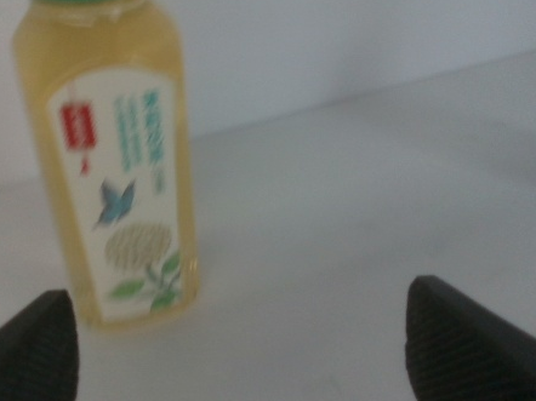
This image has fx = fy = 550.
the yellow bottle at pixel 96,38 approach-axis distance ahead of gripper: 10.1 centimeters.
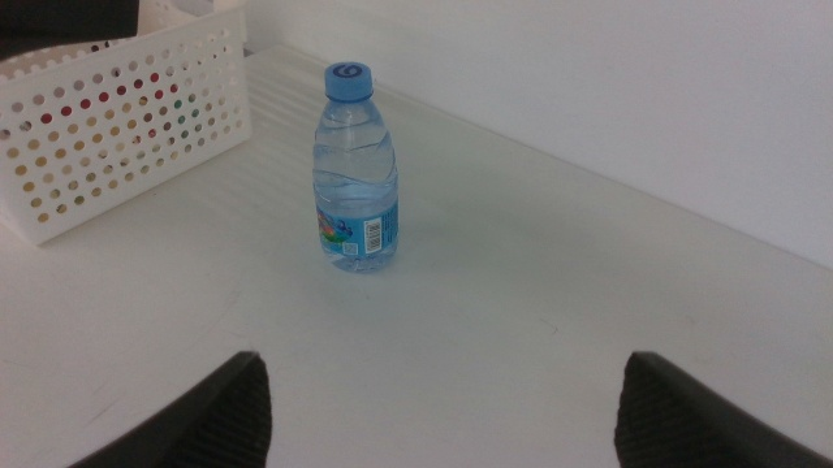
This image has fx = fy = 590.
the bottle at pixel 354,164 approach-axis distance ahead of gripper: 30.2 centimeters.
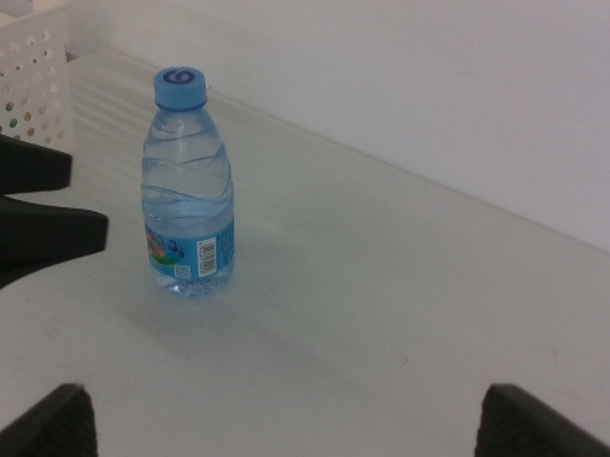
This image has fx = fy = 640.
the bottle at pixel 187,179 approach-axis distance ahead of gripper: 30.3 centimeters.
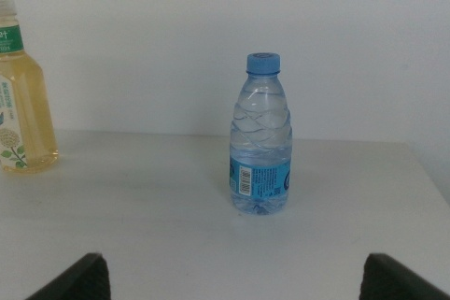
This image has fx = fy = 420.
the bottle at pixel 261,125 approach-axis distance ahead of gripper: 29.6 centimeters.
